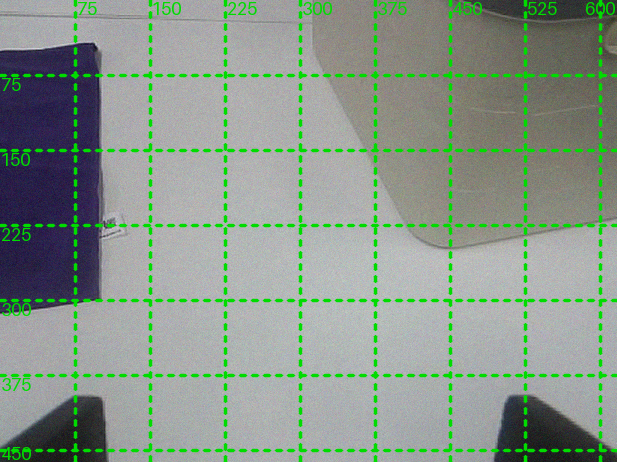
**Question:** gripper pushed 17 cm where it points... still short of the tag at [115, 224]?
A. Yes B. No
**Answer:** A.

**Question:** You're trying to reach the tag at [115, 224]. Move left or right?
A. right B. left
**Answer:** B.

